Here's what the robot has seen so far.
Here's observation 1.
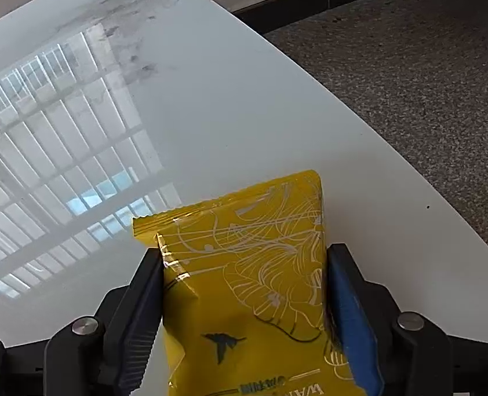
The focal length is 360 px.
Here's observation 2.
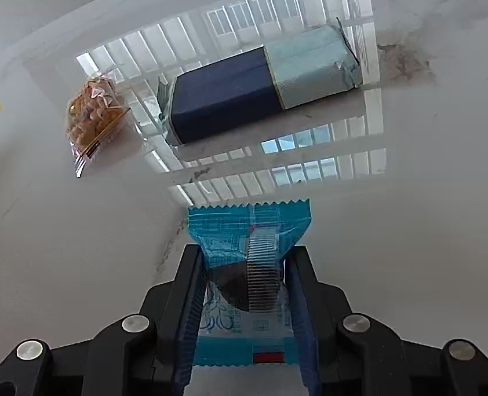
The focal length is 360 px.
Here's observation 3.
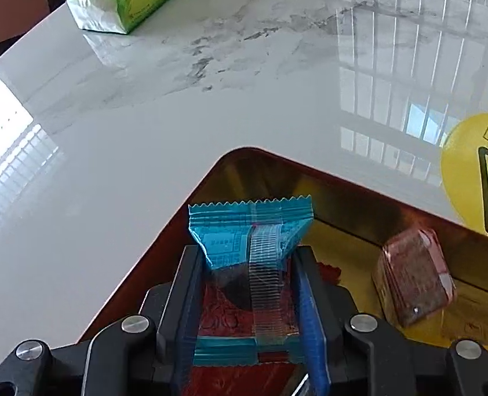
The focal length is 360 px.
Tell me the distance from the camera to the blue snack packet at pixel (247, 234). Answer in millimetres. 116 millimetres
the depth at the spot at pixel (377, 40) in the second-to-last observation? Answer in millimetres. 201 millimetres
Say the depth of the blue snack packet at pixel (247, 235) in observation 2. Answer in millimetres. 115 millimetres
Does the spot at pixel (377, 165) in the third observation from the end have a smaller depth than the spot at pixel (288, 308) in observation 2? no
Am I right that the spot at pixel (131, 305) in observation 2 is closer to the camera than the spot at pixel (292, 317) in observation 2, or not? no
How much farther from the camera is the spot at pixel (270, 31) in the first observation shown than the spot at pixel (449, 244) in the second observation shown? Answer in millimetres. 1241 millimetres
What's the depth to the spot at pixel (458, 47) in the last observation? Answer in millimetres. 223 millimetres
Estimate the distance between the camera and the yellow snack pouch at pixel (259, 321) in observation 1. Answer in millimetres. 97 millimetres
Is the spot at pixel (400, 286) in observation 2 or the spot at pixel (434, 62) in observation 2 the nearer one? the spot at pixel (400, 286) in observation 2
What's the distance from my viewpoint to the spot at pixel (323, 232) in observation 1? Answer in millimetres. 113 millimetres
